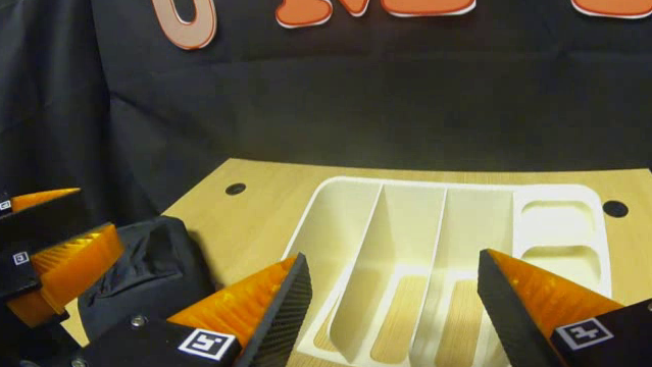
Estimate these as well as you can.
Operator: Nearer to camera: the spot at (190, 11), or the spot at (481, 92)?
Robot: spot at (481, 92)
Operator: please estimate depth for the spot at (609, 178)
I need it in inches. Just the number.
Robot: 18.2
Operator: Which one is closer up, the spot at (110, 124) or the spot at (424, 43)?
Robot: spot at (424, 43)
